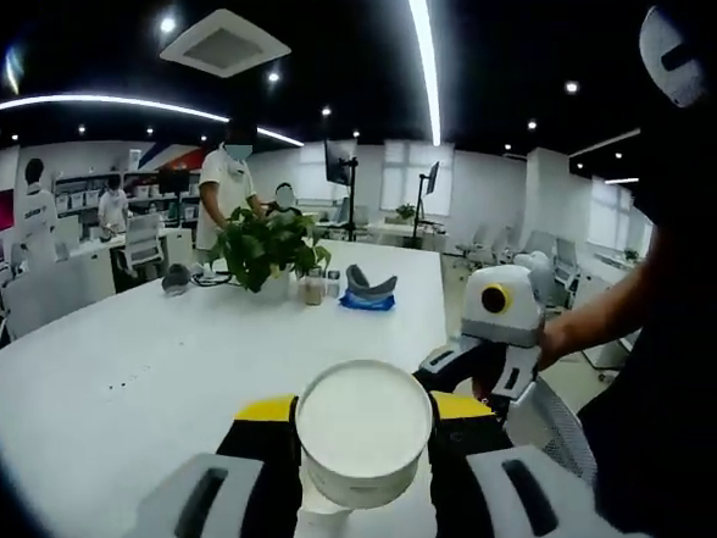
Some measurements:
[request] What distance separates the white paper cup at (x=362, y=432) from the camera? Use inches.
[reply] around 3.0 in
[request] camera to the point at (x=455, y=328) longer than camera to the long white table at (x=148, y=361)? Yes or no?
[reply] yes
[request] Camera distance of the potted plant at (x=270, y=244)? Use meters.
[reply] around 0.728 m
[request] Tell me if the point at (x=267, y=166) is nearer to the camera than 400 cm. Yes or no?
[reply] no
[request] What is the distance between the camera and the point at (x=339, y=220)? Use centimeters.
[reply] around 235.6 cm
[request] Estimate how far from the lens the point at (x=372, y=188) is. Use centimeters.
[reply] around 590.1 cm
